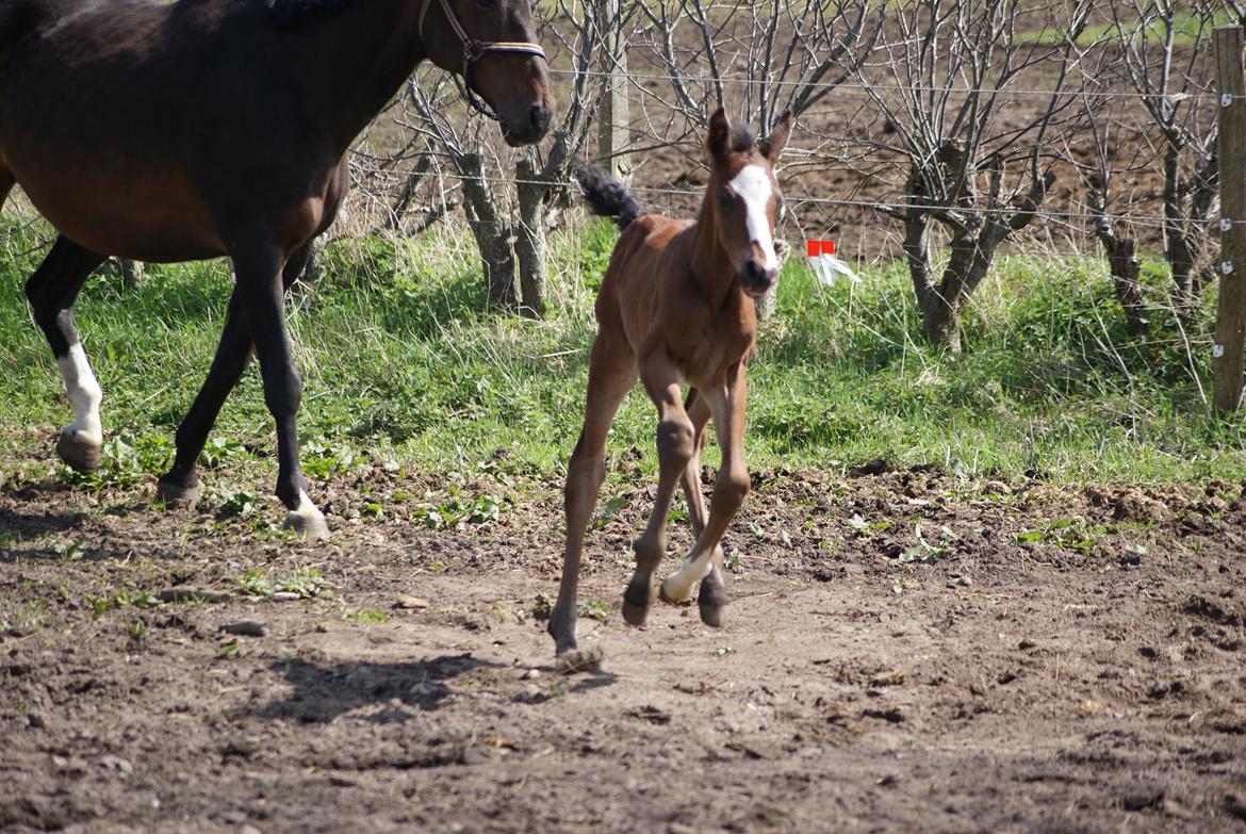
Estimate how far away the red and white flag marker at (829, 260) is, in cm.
1656.2
